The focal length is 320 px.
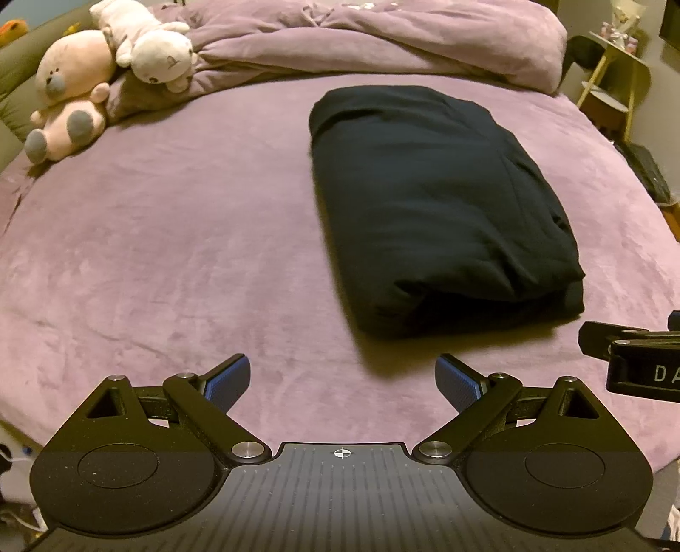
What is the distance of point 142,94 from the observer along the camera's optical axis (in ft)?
2.048

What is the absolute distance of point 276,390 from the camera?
0.266 metres

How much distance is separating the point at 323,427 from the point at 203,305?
0.593 feet

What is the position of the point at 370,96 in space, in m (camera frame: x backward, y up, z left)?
(-0.349, 0.229, -0.037)

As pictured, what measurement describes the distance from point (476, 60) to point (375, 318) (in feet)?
2.433

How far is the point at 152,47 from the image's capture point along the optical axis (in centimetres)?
49.6

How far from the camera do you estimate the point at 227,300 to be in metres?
0.323

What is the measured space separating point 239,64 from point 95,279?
24.81 inches

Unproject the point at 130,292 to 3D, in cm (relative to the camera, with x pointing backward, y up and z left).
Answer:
(-33.6, -1.6, 26.3)

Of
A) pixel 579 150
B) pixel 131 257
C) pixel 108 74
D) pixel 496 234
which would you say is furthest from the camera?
pixel 108 74

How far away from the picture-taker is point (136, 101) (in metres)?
0.637

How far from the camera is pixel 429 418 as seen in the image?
0.243 m

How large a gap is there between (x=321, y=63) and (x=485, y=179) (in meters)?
0.614

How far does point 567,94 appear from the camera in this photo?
1.578 meters

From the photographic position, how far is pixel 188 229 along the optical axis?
1.278 ft

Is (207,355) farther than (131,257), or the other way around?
(131,257)

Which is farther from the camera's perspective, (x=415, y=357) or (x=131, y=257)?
(x=131, y=257)

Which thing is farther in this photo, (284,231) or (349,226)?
(284,231)

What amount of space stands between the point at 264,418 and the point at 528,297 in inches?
9.74

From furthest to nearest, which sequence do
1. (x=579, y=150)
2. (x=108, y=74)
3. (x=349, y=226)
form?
(x=108, y=74) → (x=579, y=150) → (x=349, y=226)

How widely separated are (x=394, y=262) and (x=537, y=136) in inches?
19.89

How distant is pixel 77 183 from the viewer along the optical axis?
0.519 meters

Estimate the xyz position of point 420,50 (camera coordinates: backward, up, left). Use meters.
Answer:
(-0.620, 0.569, -0.198)
